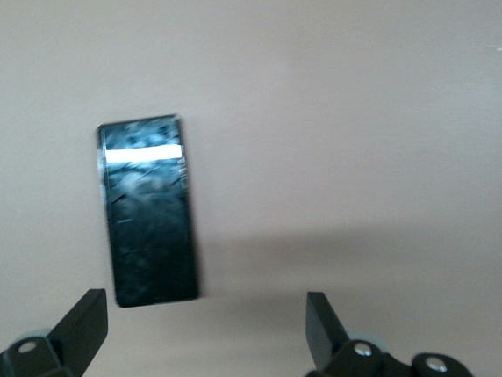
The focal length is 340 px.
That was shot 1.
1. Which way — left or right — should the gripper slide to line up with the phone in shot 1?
left
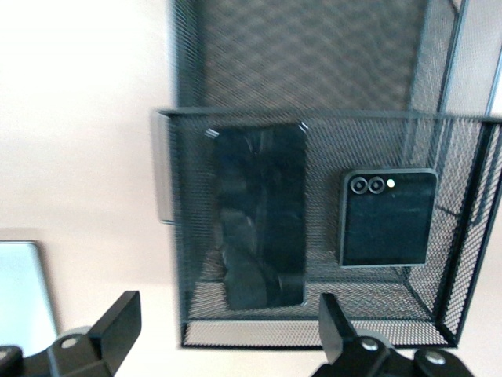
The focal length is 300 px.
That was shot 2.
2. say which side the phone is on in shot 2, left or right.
right
